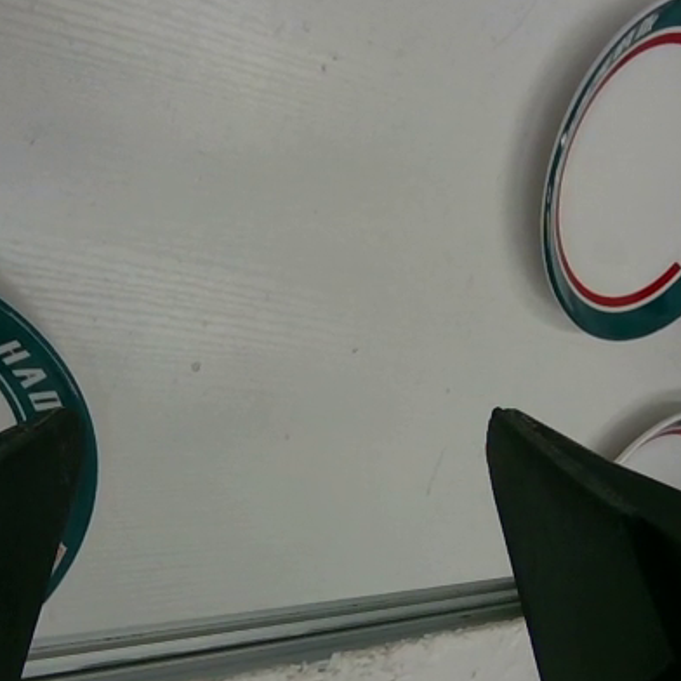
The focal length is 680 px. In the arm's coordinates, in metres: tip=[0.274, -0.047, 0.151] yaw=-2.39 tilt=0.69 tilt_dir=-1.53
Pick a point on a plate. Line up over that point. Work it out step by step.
Plate: pixel (664, 146)
Spot straight below the gripper: (114, 264)
Error right in the image ≈ 0.328 m
Error up in the image ≈ 0.030 m
Image right, in the arm's axes = (cos(yaw), sin(yaw)) = (cos(-2.39), sin(-2.39)) = (-0.731, -0.683)
Image up, in the arm's axes = (-sin(yaw), cos(yaw)) = (0.683, -0.731)
Move = error right × image right + error up × image up = 0.328 × (-0.731, -0.683) + 0.030 × (0.683, -0.731) = (-0.219, -0.246) m
New position = tip + move = (0.274, -0.047) + (-0.219, -0.246) = (0.055, -0.293) m
Length of the move = √((-0.219)² + (-0.246)²) = 0.329 m
Lined up before moving (within 0.02 m)? 0.329 ≥ 0.02, so no
